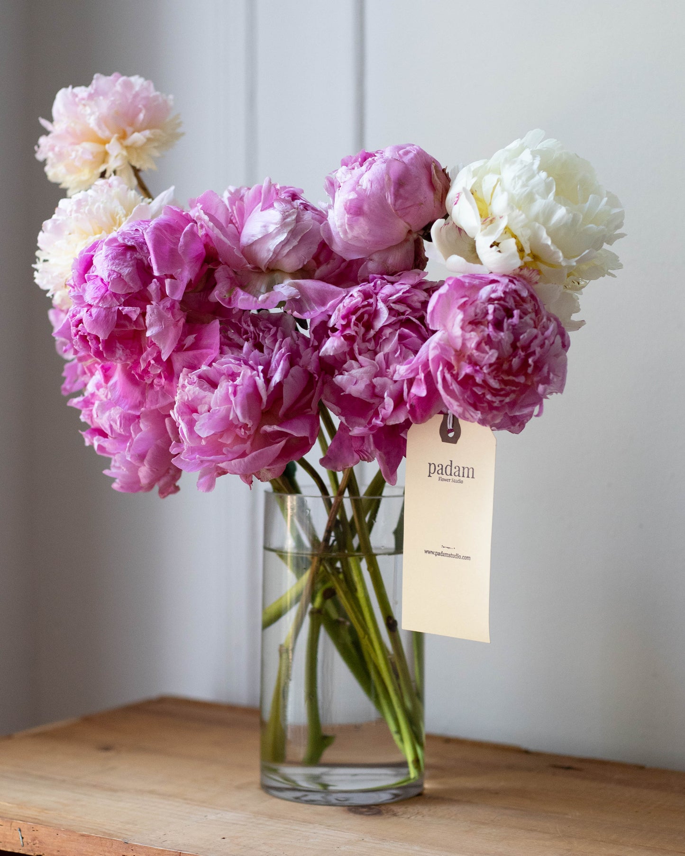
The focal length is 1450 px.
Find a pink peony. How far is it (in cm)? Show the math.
Pixel: (371, 366)
Edge pixels: (356, 462), (384, 277)
Apparent size = sqrt((384 - 356)^2 + (462 - 277)^2) = 187 px
True size ≈ 11.1 cm
Depth = focal length * true size / apparent size = 1450 * 11.1 / 187 = 86.1 cm
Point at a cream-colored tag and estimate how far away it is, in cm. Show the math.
Pixel: (448, 529)
Edge pixels: (446, 635), (450, 414)
Apparent size = sqrt((450 - 446)^2 + (635 - 414)^2) = 221 px
True size ≈ 13.7 cm
Depth = focal length * true size / apparent size = 1450 * 13.7 / 221 = 89.9 cm
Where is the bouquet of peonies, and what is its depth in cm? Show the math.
Pixel: (313, 357)
Edge pixels: (143, 79), (415, 788)
Apparent size = sqrt((415 - 143)^2 + (788 - 79)^2) = 759 px
True size ≈ 46.6 cm
Depth = focal length * true size / apparent size = 1450 * 46.6 / 759 = 89.0 cm
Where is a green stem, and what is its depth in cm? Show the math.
Pixel: (287, 646)
Edge pixels: (265, 757), (349, 469)
Apparent size = sqrt((349 - 265)^2 + (757 - 469)^2) = 300 px
True size ≈ 20.6 cm
Depth = focal length * true size / apparent size = 1450 * 20.6 / 300 = 99.6 cm
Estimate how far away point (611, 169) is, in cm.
110.8
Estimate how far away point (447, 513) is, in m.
0.897
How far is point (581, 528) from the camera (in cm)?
113.1
